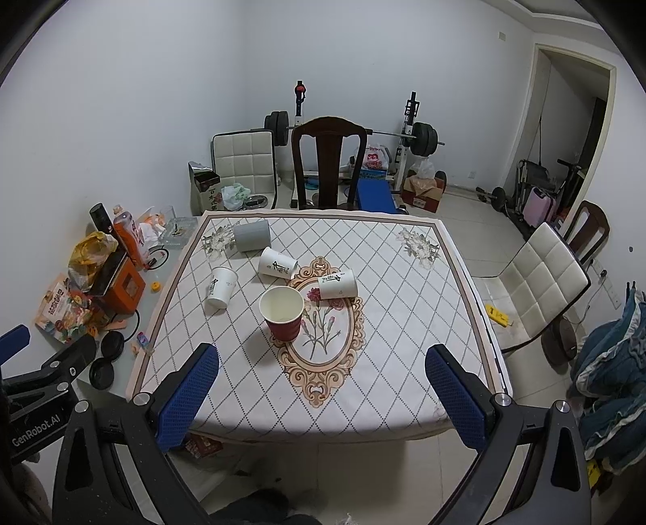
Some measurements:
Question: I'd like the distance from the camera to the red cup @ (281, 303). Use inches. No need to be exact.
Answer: Approximately 19 in.

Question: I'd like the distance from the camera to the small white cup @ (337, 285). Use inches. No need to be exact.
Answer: Approximately 23 in.

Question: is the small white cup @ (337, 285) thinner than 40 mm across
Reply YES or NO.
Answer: NO

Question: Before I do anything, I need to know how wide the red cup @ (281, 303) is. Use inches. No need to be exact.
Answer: I'd put it at 3 in.

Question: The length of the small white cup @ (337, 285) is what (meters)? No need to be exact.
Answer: Roughly 0.09 m.

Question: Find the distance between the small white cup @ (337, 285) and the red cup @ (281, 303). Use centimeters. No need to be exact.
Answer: About 15 cm, straight-line.

